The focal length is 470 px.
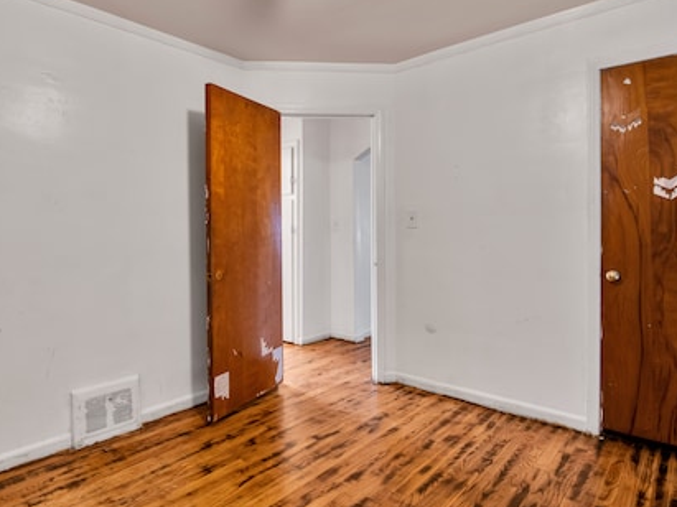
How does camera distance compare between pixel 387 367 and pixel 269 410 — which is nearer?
pixel 269 410

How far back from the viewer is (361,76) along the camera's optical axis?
3417 millimetres

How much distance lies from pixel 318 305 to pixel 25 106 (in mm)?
3230

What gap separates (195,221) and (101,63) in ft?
3.46

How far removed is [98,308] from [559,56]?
2.97 meters

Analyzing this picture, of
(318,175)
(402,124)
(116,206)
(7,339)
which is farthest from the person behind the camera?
(318,175)

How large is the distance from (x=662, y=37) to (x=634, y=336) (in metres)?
1.53

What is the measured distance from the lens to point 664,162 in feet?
8.09

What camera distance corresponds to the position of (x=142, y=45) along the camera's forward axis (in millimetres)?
2675

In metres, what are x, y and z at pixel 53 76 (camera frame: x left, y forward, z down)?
(1.48, 2.29, -0.92)

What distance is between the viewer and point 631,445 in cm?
258

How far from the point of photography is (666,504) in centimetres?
203

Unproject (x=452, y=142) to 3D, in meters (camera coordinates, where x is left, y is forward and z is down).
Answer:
(-0.75, 3.19, -0.75)

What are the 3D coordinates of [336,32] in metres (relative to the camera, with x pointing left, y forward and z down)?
(0.02, 2.81, -1.34)

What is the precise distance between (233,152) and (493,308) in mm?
1922

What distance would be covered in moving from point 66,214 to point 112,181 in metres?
0.32

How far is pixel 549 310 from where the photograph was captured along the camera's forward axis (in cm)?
283

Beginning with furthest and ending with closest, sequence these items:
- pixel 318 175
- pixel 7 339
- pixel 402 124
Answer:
1. pixel 318 175
2. pixel 402 124
3. pixel 7 339

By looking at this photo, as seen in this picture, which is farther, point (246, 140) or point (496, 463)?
point (246, 140)

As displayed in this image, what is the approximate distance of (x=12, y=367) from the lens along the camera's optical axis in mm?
2154

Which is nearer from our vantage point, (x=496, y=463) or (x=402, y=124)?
(x=496, y=463)

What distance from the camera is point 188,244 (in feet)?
9.71

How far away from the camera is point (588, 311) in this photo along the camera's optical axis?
8.82 ft
